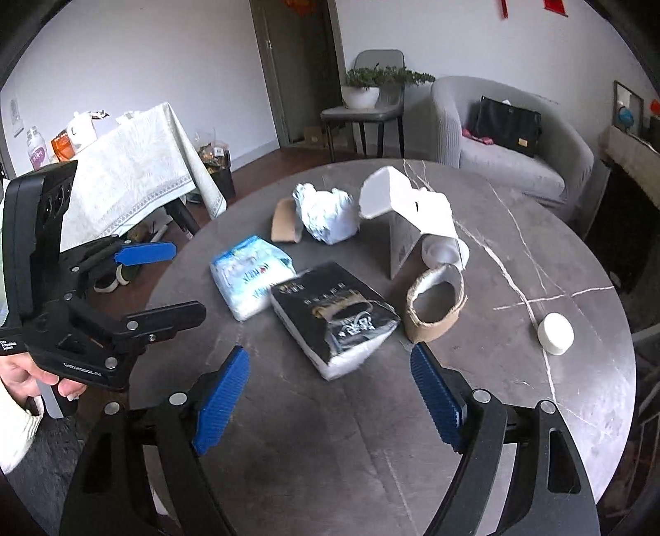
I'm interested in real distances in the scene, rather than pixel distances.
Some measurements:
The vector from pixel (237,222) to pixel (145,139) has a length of 52 cm.
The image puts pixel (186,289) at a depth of 21 cm.
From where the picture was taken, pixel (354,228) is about 21 cm away.
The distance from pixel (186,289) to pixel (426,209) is 22 cm.
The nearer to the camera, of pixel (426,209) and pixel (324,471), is pixel (324,471).
